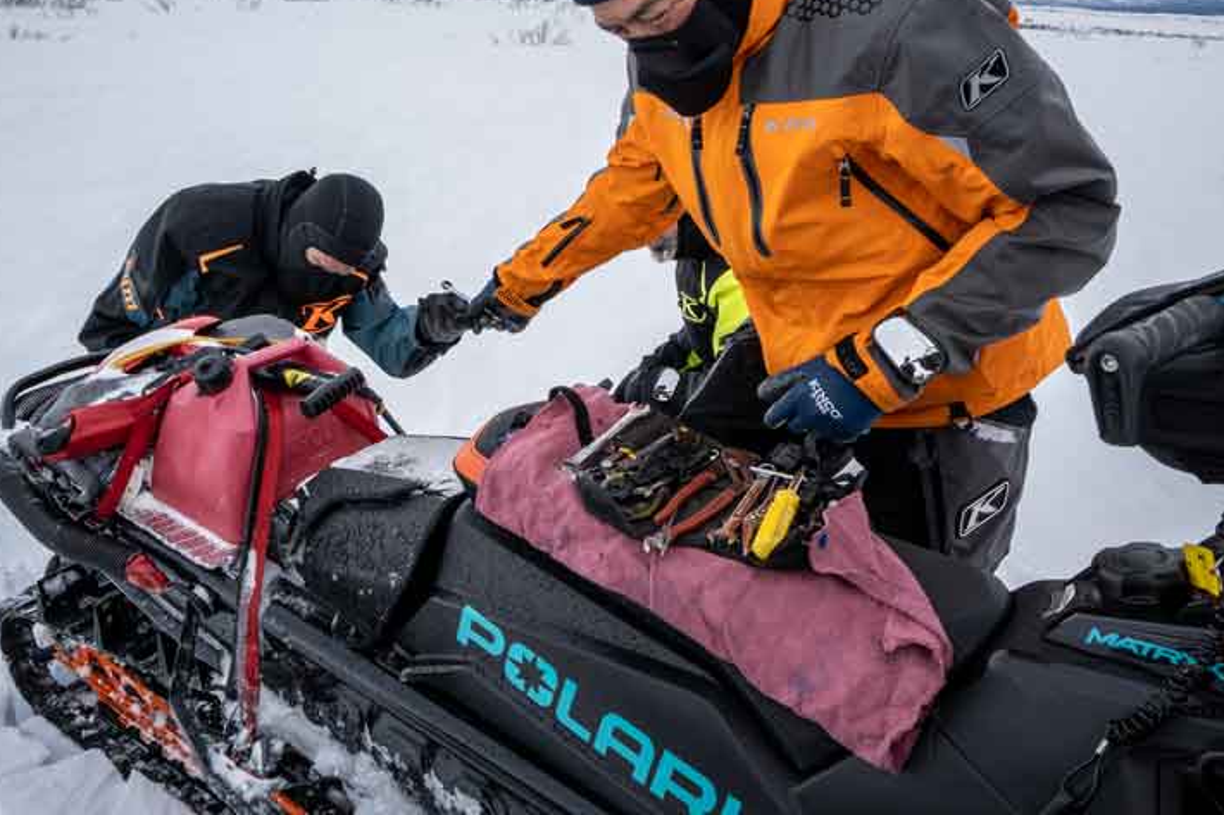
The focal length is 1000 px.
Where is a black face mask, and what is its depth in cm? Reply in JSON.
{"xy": [702, 33], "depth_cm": 125.8}
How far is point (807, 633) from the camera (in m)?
1.016
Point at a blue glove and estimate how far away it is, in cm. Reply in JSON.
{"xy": [818, 402], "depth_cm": 128.3}
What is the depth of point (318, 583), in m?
1.359
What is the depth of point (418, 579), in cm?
128.3
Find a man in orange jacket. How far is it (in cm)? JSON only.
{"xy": [826, 162], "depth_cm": 127.6}
